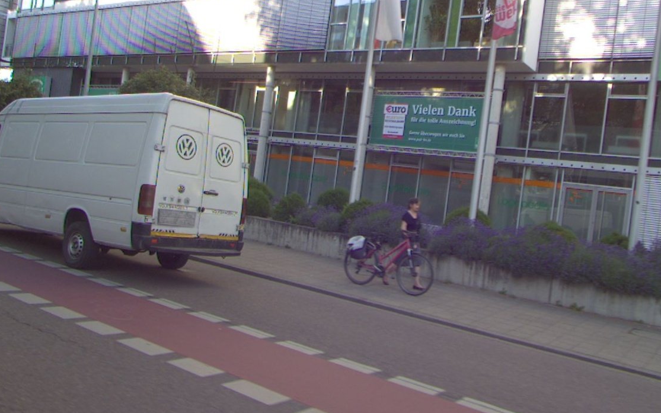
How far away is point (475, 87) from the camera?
76.4ft

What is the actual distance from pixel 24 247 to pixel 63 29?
29.7 m

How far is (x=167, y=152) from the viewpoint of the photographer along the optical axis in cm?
792

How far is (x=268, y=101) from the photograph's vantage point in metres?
26.7

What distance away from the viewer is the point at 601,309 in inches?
388

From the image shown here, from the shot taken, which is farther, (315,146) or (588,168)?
(315,146)

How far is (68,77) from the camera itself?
119 ft

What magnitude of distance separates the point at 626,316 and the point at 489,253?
2.63 m

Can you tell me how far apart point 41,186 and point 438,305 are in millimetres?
6648

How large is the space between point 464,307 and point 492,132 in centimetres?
1168

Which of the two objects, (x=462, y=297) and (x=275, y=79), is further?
(x=275, y=79)

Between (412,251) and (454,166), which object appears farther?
(454,166)

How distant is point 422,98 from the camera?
22245 millimetres

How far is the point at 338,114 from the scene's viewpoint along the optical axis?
29683mm

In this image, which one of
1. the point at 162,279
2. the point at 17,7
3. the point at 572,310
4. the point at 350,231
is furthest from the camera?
the point at 17,7

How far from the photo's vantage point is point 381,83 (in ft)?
80.7

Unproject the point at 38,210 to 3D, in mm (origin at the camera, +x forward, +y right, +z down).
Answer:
(9683, -4596, 48)

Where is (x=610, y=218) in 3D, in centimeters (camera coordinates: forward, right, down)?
(1886, 938, 40)

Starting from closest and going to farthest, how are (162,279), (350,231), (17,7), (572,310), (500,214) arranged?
(162,279) → (572,310) → (350,231) → (500,214) → (17,7)

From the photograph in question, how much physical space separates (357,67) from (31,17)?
25567mm

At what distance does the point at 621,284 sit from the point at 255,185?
627cm

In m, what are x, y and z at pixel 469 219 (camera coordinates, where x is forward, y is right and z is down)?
(13.02, 3.14, 0.29)

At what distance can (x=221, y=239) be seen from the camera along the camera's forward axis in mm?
8597
